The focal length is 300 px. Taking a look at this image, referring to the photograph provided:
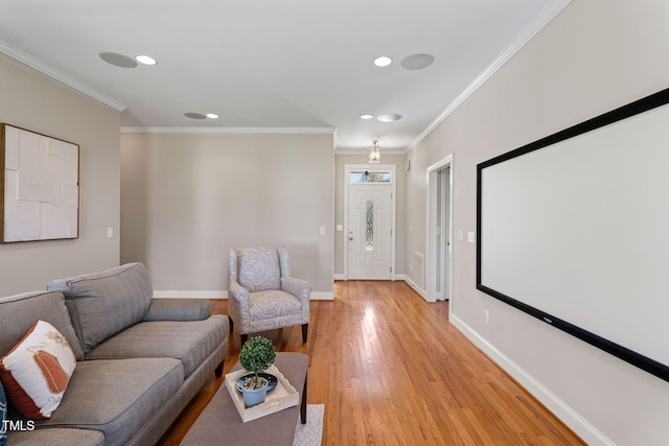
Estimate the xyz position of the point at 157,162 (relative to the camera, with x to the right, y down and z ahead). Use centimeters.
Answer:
(-268, -92, 455)

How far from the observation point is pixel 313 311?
4.11 m

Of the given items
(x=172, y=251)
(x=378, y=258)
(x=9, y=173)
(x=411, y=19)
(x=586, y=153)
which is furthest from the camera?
(x=378, y=258)

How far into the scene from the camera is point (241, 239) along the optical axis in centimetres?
461

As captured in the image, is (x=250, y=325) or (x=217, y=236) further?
(x=217, y=236)

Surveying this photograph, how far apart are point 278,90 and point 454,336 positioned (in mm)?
3244

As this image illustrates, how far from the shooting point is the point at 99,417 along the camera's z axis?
1.19 m

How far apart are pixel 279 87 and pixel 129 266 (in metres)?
2.17

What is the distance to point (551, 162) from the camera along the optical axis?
6.40 ft

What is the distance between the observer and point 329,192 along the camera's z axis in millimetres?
4598

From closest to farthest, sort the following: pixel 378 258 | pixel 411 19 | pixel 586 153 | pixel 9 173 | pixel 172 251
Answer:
pixel 586 153 < pixel 411 19 < pixel 9 173 < pixel 172 251 < pixel 378 258

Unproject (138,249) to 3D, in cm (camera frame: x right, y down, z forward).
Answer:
(-298, 40, 457)

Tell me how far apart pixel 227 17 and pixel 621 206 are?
8.43 feet

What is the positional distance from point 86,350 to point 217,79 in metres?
2.50

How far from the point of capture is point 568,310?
1809 millimetres

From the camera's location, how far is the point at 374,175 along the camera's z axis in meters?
6.20

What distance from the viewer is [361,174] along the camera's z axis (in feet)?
20.4

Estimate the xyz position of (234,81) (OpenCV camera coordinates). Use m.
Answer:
(-1.00, -1.42, 3.02)

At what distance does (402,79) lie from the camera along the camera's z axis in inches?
115

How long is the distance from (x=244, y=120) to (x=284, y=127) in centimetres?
60

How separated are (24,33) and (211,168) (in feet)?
8.02

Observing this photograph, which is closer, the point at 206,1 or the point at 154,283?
the point at 206,1

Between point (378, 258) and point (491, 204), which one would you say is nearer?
point (491, 204)
